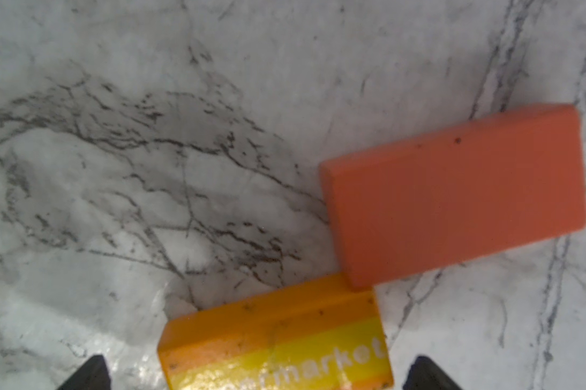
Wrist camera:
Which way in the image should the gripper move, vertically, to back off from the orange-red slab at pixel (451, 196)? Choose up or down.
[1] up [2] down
[2] down

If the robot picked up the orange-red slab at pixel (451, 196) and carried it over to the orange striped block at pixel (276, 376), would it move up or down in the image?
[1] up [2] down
[2] down

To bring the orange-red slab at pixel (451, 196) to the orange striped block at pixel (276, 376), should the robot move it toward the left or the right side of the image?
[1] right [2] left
[2] left

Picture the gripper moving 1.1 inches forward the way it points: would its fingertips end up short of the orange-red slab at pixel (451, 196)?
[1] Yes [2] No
[2] No

